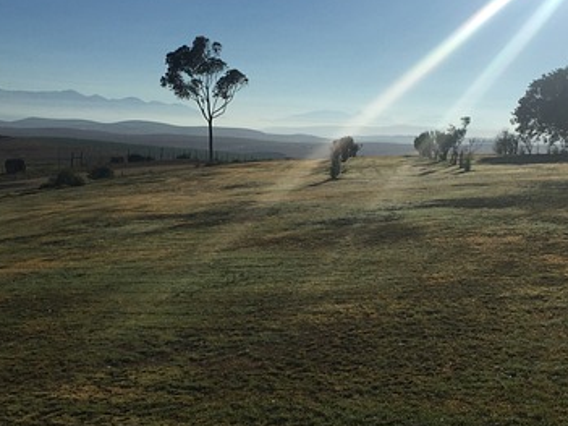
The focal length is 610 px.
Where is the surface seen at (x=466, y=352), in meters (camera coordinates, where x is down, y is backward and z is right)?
(2.12, -9.37, 2.76)

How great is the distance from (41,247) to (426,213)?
47.0 feet

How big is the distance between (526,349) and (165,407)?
5.42 m

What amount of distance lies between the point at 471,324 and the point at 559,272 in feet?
13.4

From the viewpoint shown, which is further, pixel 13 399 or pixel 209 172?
pixel 209 172

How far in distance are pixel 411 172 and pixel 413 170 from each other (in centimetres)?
184

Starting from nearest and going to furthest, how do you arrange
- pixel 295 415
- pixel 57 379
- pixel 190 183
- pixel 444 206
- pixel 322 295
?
1. pixel 295 415
2. pixel 57 379
3. pixel 322 295
4. pixel 444 206
5. pixel 190 183

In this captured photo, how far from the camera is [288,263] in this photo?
16.4m

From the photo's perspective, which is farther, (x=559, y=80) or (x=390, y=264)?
(x=559, y=80)

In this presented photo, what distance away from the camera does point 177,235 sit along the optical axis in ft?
71.5

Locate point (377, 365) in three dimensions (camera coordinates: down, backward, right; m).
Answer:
(2.29, -9.15, 1.40)

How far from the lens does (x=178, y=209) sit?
29.5 meters

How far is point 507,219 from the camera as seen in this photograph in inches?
835

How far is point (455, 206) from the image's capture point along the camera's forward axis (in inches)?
994

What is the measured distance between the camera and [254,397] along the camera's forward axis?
8264 mm

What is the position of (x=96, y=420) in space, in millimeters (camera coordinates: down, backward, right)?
(2751, -7847, -2494)

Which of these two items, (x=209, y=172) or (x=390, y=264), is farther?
(x=209, y=172)

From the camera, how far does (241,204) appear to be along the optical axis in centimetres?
3001

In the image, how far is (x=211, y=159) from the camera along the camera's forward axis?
72093 mm

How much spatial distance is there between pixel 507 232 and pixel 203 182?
30.2 metres

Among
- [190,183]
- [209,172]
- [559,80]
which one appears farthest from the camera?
[559,80]

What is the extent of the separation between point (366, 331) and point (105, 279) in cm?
775

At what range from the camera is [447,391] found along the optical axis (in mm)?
8138
